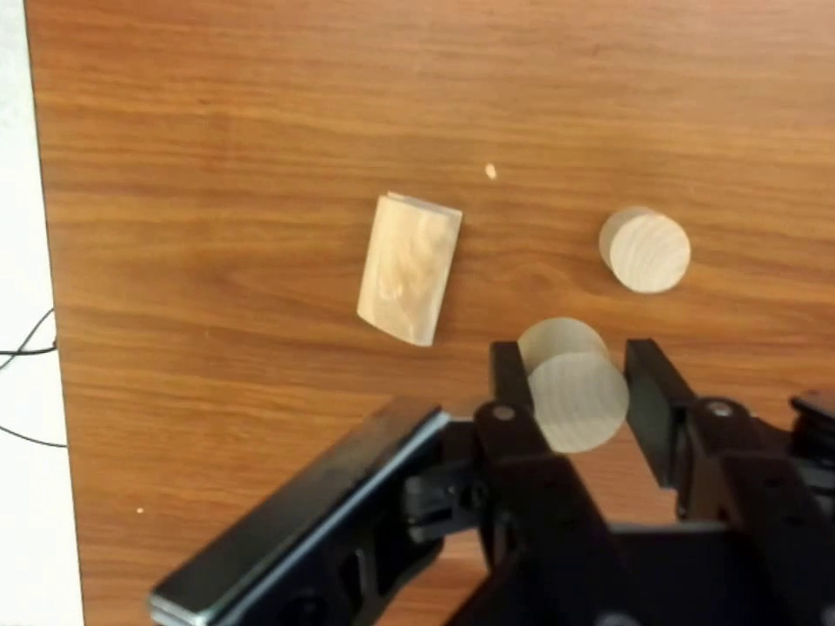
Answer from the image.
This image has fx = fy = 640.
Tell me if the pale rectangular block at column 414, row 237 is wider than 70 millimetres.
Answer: No
